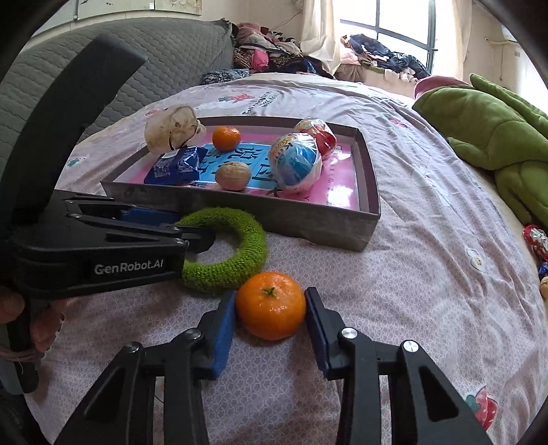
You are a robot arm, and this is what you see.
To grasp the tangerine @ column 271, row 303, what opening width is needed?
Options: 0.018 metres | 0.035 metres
0.035 metres
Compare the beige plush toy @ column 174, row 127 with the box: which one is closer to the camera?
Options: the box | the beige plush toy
the box
